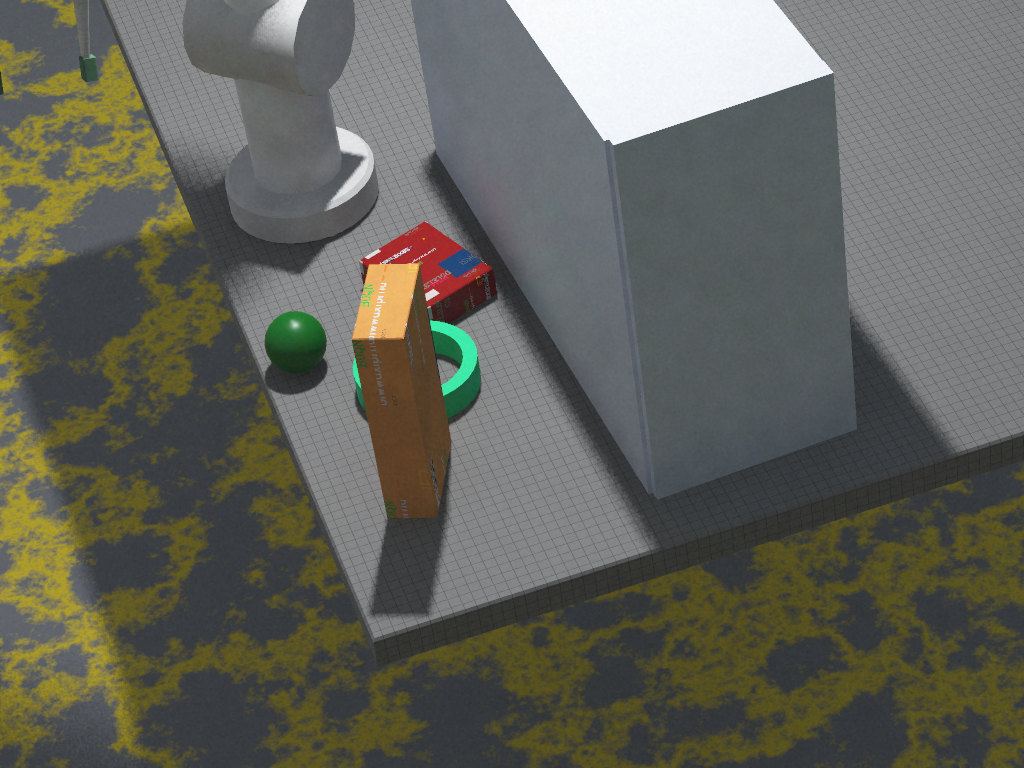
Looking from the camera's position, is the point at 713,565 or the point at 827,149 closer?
the point at 827,149

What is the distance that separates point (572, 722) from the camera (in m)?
3.226

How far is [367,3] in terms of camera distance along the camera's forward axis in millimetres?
2979

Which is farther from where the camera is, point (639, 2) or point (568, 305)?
point (568, 305)

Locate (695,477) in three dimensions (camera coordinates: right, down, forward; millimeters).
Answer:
(138, 70, 2446)

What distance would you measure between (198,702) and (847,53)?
98.4 cm

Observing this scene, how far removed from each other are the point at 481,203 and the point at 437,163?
0.115m

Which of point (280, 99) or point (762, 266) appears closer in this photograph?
point (762, 266)

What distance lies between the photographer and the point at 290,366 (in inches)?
101.50

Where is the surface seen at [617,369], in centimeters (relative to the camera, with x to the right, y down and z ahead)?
(7.8, -1.1, 241.4)

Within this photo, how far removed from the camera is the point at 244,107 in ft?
8.797

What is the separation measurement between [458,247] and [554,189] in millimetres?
249

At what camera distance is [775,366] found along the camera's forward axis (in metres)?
2.406

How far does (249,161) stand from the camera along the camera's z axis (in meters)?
2.763

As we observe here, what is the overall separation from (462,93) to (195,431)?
1.087 metres

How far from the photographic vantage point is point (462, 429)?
8.300 ft

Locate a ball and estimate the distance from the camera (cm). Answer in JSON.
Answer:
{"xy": [295, 342], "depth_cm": 256.9}

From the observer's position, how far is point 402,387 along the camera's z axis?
2372 millimetres
